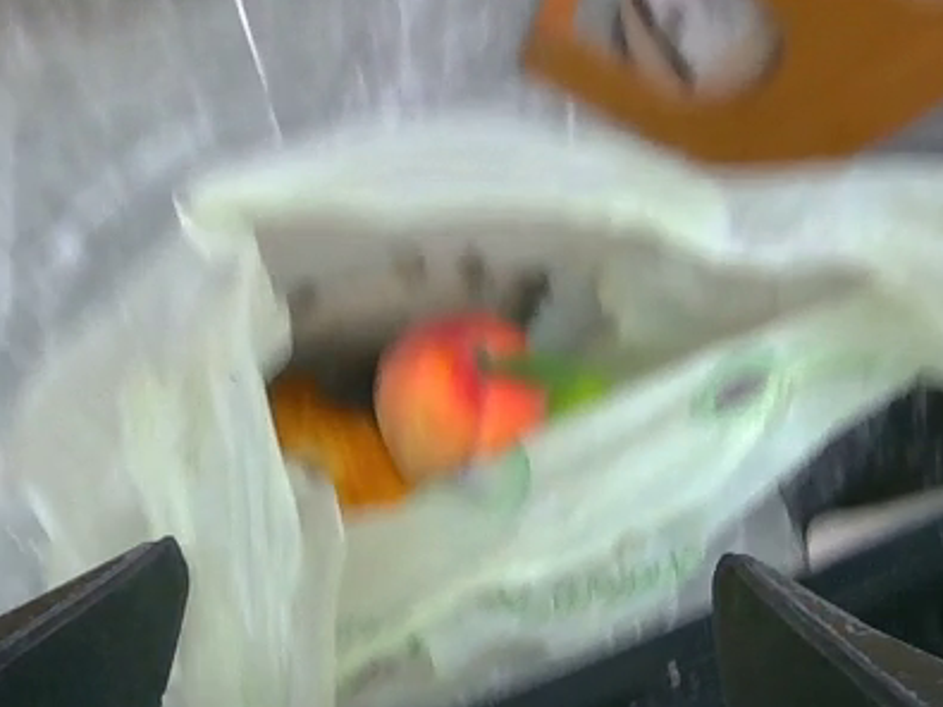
Operator: Is the peach near (447,412) within a radius of 10 cm around the gripper fingertips? Reply YES or NO.
Robot: NO
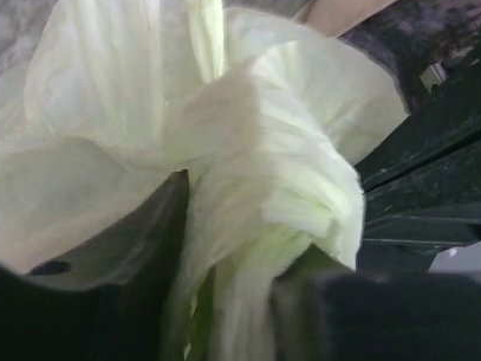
Operator: Is the pale green plastic bag near (149,83) within a radius of 7 cm around the gripper fingertips? Reply YES or NO.
Robot: YES
